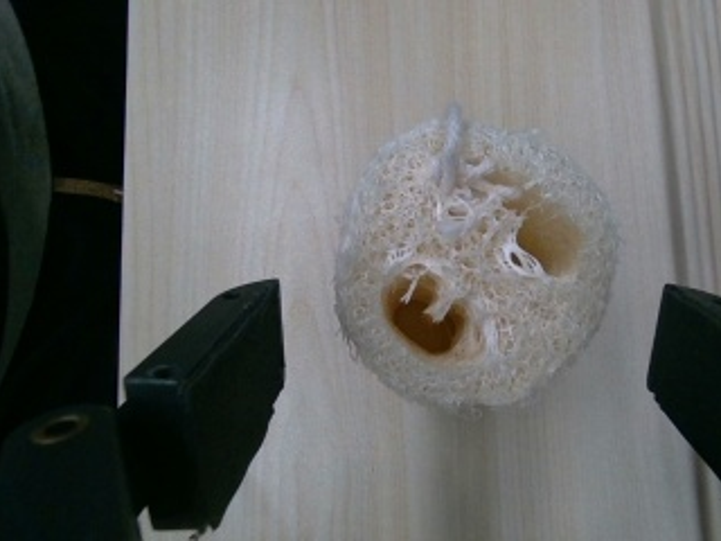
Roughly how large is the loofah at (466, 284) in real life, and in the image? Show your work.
True size ~ 5.7 cm
Opposite edges: (423, 400), (522, 134)
Apparent size = sqrt((522 - 423)**2 + (400 - 134)**2) = 284 px
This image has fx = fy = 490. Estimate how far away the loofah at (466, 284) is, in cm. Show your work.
Distance from the camera = focal length * true size / apparent size = 490 * 5.7 / 284 = 9.8 cm
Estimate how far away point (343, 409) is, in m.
0.18
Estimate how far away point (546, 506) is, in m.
0.17
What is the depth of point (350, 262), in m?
0.10
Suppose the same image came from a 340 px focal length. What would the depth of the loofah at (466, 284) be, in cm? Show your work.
Distance from the camera = focal length * true size / apparent size = 340 * 5.7 / 284 = 6.8 cm
